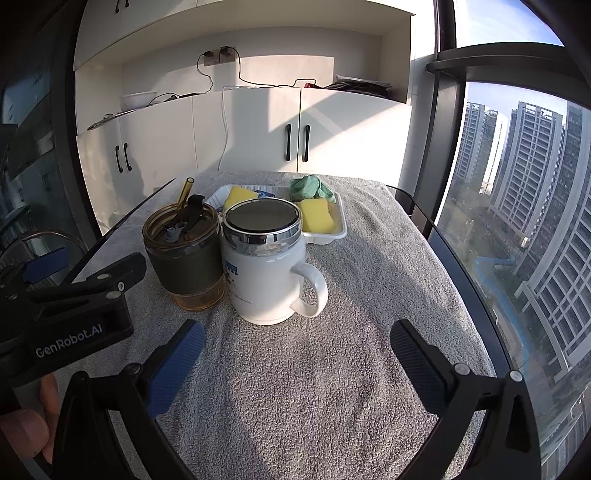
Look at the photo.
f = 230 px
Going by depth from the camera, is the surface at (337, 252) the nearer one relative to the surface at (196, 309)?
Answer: no
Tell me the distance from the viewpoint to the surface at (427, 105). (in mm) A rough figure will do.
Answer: about 557 millimetres
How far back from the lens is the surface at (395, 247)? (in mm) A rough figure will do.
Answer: about 383 millimetres
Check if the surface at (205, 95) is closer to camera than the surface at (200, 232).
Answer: no
